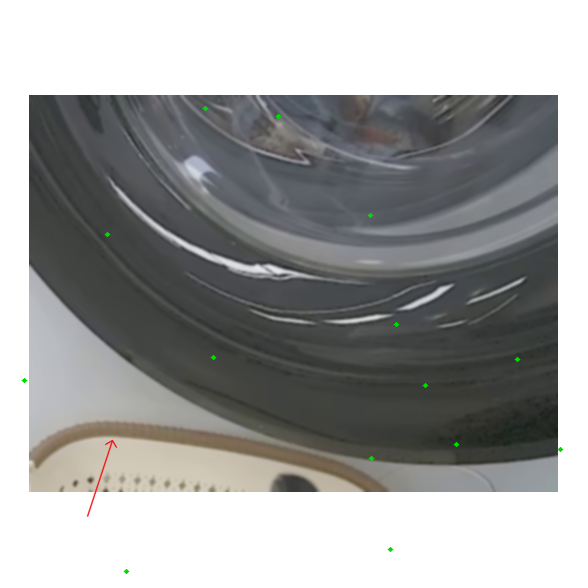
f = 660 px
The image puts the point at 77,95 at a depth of 356 millimetres.
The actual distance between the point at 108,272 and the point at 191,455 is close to 163 millimetres.
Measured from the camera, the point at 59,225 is 377 millimetres away.
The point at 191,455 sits 477 millimetres from the camera.
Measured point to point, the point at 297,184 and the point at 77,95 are 140 millimetres apart.
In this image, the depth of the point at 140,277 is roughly 396 millimetres.
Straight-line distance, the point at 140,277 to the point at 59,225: 58 millimetres.
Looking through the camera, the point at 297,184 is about 419 millimetres away.
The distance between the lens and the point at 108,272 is 392 millimetres.
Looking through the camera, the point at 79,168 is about 368 millimetres away.
